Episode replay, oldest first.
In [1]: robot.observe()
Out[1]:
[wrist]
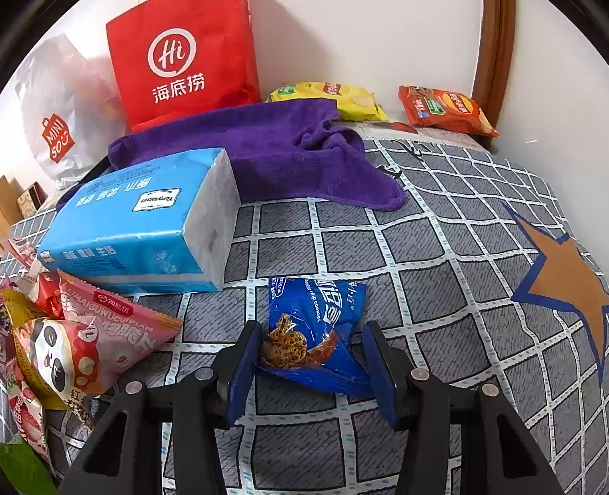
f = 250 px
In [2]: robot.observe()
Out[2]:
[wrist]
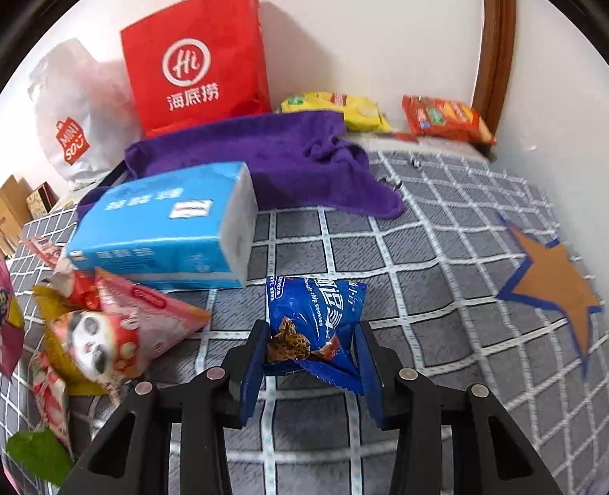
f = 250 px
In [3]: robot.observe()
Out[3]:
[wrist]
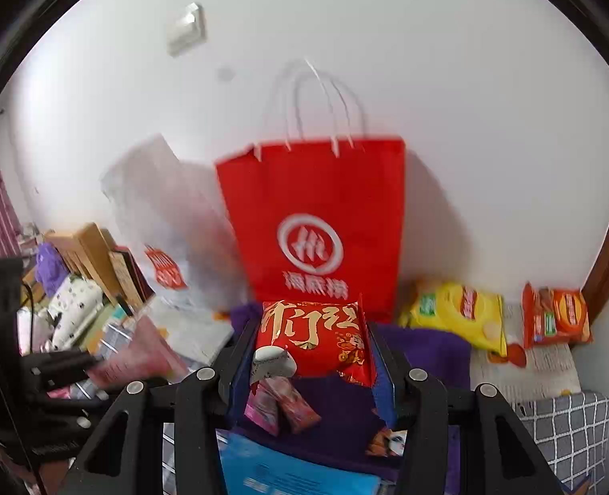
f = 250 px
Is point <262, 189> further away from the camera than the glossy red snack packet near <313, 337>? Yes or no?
yes

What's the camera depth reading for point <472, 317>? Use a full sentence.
Measured from the camera, point <472, 317> is 30.7 centimetres away.

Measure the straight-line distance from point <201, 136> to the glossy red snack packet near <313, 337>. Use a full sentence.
The actual distance between point <201, 136> and the glossy red snack packet near <313, 337> is close to 41.7 centimetres.

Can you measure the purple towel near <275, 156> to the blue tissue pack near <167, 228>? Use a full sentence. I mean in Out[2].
A string stretched from the purple towel near <275, 156> to the blue tissue pack near <167, 228> would measure 19.4 centimetres.

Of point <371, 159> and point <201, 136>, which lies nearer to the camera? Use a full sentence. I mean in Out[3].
Of point <371, 159> and point <201, 136>, the lower depth value goes to point <371, 159>.

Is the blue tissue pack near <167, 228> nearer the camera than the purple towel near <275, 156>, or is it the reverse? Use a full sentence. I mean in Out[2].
Depth-wise, of the blue tissue pack near <167, 228> and the purple towel near <275, 156>, the nearer is the blue tissue pack.

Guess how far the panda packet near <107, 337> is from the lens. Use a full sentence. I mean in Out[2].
The panda packet near <107, 337> is at a depth of 9.0 centimetres.

